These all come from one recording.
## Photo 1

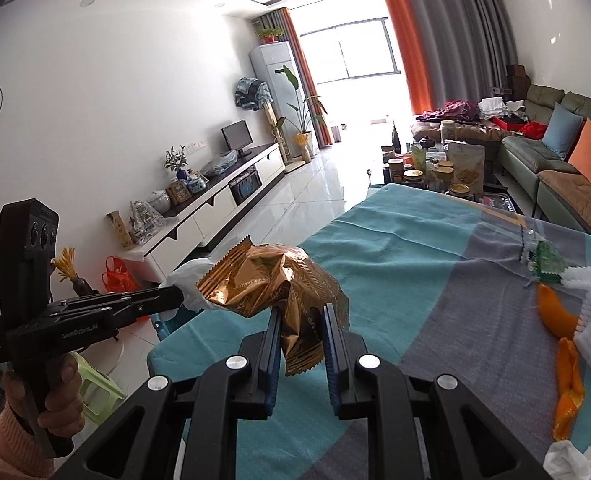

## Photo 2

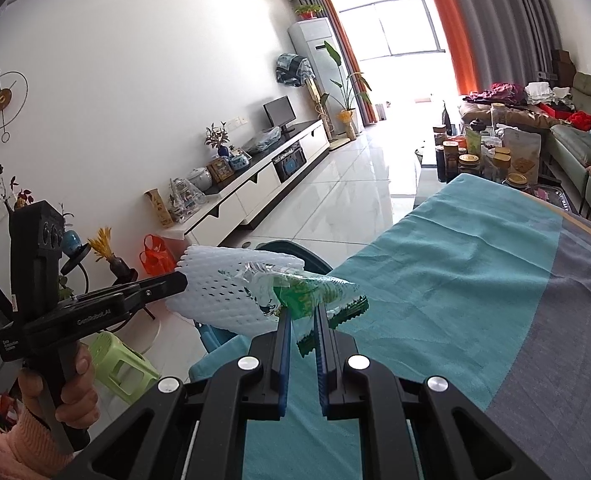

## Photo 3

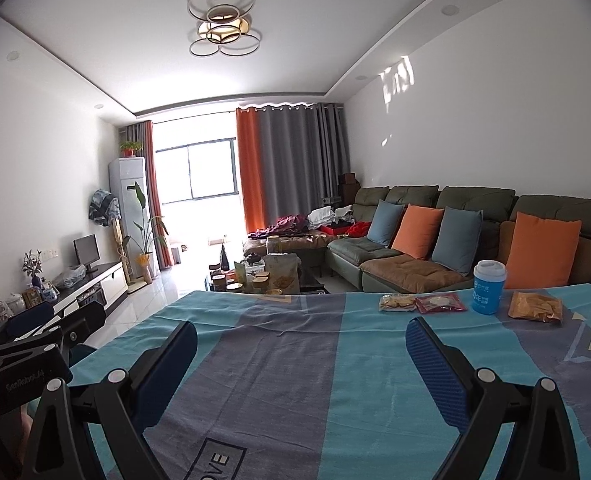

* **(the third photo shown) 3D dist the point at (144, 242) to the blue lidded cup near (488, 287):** 344.8 cm
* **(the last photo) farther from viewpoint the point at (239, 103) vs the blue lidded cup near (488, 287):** The point at (239, 103)
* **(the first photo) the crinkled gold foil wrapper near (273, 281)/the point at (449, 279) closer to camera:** The crinkled gold foil wrapper near (273, 281)
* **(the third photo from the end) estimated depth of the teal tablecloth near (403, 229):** 28.7 cm
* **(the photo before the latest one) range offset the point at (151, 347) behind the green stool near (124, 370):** 17.0 cm
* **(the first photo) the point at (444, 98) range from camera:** 247.2 cm
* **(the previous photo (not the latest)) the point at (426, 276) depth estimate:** 20.3 cm
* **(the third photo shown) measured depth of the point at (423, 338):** 8.7 cm
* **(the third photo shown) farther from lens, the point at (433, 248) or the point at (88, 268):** The point at (88, 268)
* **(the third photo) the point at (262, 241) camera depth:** 247.8 cm
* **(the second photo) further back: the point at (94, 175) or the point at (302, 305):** The point at (94, 175)
